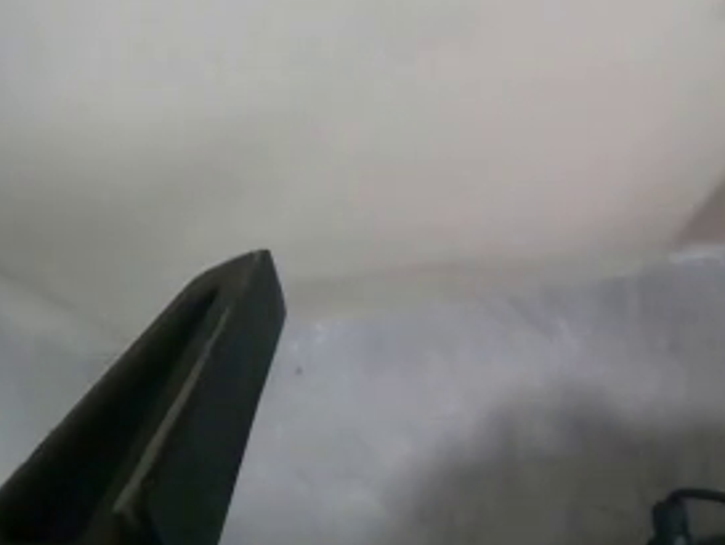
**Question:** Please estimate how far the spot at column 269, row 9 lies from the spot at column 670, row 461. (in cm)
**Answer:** 62.1 cm

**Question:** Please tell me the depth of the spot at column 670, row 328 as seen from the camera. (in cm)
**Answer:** 77.3 cm

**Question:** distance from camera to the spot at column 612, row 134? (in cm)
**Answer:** 38.7 cm

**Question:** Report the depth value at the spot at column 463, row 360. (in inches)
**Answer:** 30.7 in

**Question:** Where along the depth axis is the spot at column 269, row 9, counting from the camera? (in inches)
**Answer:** 10.5 in

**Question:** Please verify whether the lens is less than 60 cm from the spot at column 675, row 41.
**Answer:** yes

